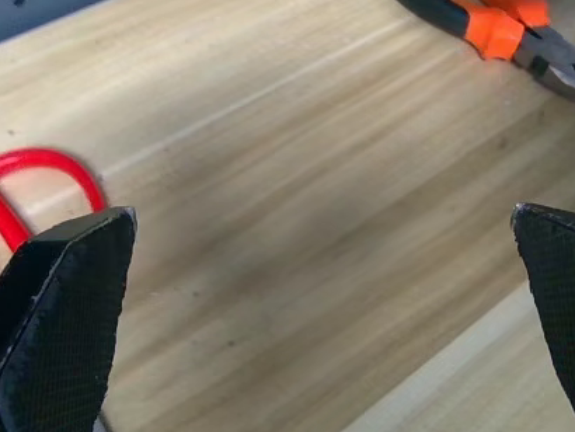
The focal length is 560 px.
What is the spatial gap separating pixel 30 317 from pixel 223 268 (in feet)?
0.508

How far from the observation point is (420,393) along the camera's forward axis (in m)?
0.202

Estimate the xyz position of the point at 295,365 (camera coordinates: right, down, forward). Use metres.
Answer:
(0.002, 0.054, 0.204)

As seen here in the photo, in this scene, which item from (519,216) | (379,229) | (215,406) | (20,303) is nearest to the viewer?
(20,303)

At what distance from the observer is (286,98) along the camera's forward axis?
0.262 metres

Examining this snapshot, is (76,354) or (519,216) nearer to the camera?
(76,354)

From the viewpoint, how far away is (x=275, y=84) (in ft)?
0.873

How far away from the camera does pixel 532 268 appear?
0.099 metres

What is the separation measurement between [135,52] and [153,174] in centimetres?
7.4

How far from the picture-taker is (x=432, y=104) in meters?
0.265

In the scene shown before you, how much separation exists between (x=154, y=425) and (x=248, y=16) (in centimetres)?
20.3

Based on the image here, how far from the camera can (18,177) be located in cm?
23.4

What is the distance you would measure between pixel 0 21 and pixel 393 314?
244mm

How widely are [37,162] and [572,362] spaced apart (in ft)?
0.698

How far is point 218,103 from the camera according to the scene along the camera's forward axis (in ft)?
0.848

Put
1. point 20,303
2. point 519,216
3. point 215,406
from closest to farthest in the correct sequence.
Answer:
1. point 20,303
2. point 519,216
3. point 215,406

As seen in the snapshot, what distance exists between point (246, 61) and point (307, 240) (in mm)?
103

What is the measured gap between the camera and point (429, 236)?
23.1cm

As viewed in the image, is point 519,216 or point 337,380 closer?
point 519,216

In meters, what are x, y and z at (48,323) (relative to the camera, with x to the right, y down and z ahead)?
(-0.030, 0.013, 0.068)

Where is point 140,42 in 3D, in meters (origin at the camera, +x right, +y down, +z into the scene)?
(-0.075, -0.089, 0.274)

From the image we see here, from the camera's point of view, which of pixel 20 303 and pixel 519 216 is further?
pixel 519 216

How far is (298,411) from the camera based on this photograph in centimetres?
19.7
